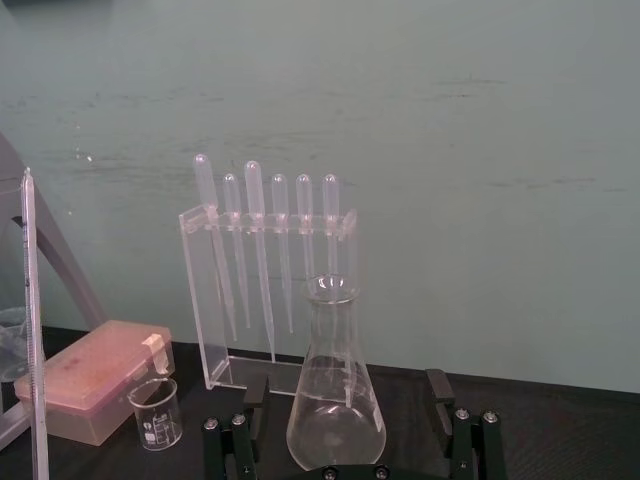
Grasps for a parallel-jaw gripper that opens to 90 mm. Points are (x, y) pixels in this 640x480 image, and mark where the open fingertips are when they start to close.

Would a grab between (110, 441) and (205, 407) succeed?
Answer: Yes

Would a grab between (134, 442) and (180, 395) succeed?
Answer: Yes

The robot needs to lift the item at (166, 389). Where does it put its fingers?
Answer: [[122, 430], [193, 404]]

